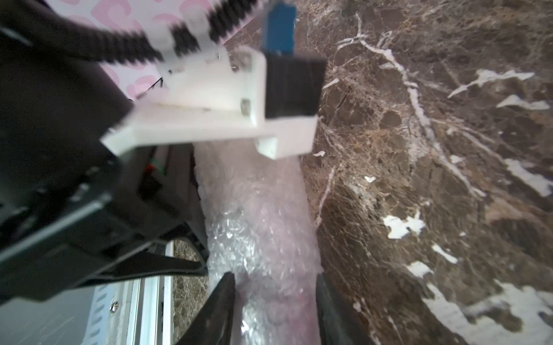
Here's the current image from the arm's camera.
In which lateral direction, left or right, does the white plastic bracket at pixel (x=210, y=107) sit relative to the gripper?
left
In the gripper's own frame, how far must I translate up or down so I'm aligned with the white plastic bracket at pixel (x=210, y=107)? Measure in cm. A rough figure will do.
7 cm up
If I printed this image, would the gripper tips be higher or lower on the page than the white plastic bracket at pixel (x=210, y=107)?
lower
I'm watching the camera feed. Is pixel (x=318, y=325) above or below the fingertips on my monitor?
below
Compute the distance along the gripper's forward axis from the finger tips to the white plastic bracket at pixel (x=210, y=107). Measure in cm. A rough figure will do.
approximately 3 cm
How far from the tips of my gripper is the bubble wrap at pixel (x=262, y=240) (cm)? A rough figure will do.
approximately 2 cm
